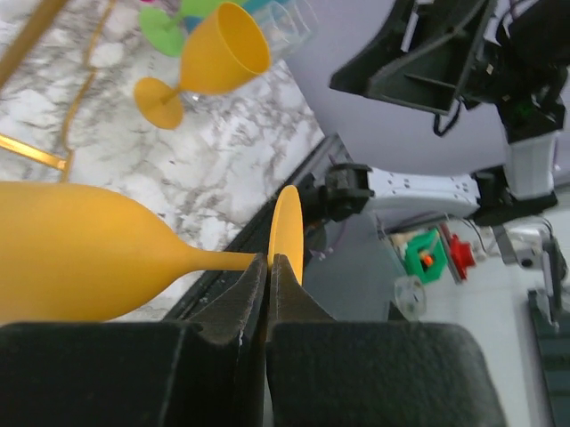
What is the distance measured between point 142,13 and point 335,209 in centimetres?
40.9

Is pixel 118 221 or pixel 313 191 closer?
pixel 118 221

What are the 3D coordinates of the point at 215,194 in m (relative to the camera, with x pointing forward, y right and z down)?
(0.518, -0.107, -0.035)

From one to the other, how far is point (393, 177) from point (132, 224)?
1.618 ft

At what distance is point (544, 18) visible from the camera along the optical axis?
305 mm

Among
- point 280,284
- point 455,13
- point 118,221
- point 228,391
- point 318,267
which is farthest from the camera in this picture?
point 318,267

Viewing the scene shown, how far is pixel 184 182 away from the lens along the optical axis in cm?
47.7

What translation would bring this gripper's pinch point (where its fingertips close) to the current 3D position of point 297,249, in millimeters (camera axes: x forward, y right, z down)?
(44, 12, -1)

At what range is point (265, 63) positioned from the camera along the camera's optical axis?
411 mm

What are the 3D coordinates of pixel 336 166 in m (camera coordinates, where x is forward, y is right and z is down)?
(0.593, 0.082, -0.087)

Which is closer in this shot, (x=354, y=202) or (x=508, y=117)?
(x=508, y=117)

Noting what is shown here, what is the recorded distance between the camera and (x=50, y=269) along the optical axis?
15.7 centimetres

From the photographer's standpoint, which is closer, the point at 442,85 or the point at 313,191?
the point at 442,85

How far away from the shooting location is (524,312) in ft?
8.242

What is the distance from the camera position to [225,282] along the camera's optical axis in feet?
1.613

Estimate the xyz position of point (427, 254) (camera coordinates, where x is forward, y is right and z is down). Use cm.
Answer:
(109.7, 44.1, 11.7)

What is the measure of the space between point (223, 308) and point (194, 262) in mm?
92

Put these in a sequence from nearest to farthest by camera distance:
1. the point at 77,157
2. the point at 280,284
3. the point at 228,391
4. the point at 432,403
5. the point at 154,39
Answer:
the point at 432,403 → the point at 228,391 → the point at 280,284 → the point at 77,157 → the point at 154,39

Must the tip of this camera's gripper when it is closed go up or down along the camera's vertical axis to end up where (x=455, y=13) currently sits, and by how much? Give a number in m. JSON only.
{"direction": "up", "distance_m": 0.183}

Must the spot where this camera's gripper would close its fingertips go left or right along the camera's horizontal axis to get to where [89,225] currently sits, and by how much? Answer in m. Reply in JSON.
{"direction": "left", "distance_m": 0.087}

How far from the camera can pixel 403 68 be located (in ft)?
0.912

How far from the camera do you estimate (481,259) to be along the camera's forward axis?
1.475 meters

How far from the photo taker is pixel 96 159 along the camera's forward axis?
0.387 m

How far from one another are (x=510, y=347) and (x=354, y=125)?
2315 mm

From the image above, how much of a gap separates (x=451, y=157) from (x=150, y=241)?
31.47 inches

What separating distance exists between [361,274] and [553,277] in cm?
36.6

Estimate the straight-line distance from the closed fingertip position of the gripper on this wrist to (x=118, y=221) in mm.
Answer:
79
